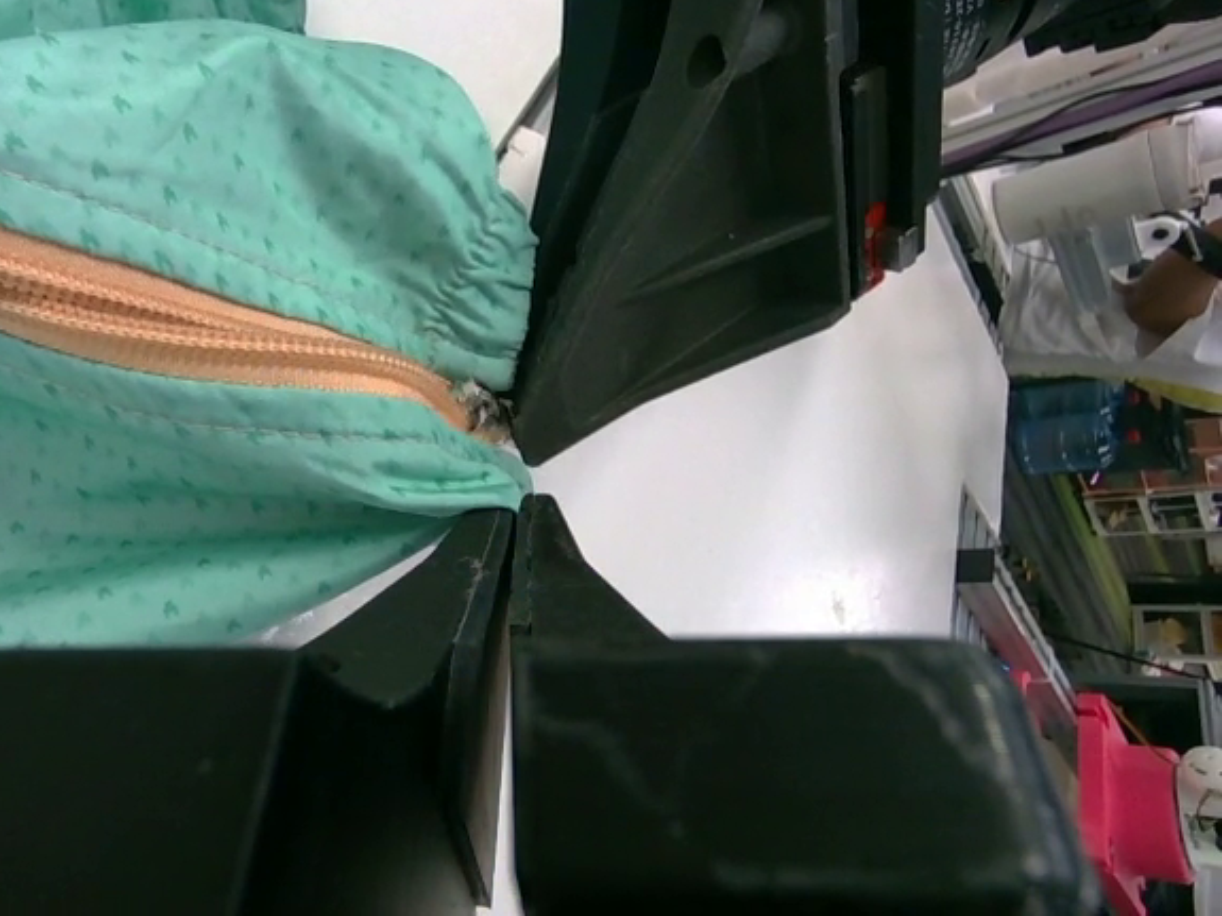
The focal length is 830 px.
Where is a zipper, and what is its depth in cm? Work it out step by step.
Position in the image: (81, 304)
Endpoints: (163, 375), (190, 288)
Size in the image = sqrt((190 - 163)**2 + (375 - 288)**2) = 91 px
Physical size ~ 1.3 cm
Distance = focal length * physical size / size in the image = 830 * 1.3 / 91 = 11.9 cm
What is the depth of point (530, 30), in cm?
34.2
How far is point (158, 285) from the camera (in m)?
0.113
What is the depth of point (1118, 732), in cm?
80.9
